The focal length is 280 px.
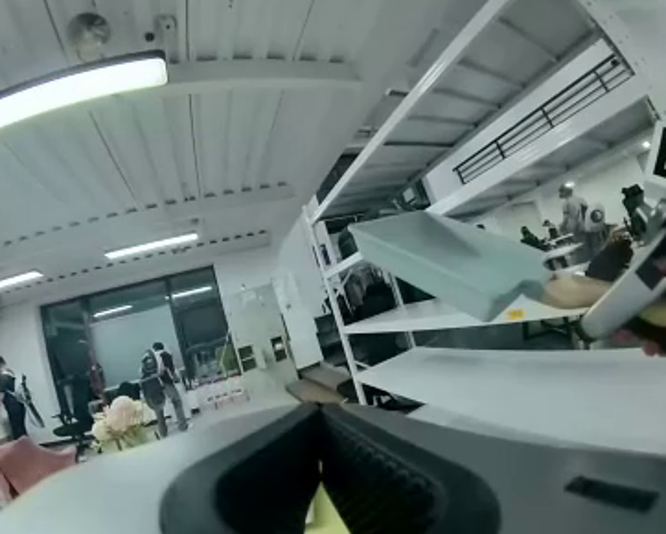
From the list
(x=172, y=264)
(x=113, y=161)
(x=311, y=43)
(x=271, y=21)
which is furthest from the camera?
(x=172, y=264)

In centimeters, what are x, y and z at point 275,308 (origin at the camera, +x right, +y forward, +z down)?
(-102.4, 481.6, 73.9)

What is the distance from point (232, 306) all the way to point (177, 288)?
1.228 m

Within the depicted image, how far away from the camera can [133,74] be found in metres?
1.007

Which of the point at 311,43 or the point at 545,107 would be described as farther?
the point at 545,107

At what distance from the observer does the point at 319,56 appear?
1768 millimetres

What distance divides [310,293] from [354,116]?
11.392 ft

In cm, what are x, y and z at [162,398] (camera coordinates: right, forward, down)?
(-237.5, 328.5, 187.2)

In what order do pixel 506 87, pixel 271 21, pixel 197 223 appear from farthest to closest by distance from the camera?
pixel 197 223, pixel 271 21, pixel 506 87

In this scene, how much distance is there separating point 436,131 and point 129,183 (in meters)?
2.768

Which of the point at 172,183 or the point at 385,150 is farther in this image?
the point at 172,183

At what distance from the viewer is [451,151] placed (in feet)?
5.183

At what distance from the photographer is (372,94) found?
2.045 m

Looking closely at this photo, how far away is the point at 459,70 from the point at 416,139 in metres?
0.466

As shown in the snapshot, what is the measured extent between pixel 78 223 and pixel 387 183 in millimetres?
3422

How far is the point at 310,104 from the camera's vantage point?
2.271 m

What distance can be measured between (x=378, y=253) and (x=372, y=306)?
2972 mm

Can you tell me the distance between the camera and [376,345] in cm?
271.0

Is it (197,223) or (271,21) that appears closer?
(271,21)

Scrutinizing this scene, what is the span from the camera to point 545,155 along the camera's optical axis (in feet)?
2.110

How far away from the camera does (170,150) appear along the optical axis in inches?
84.77

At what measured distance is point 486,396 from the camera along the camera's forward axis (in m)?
1.112

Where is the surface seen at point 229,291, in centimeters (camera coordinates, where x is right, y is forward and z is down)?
(-187.8, 479.9, 45.2)
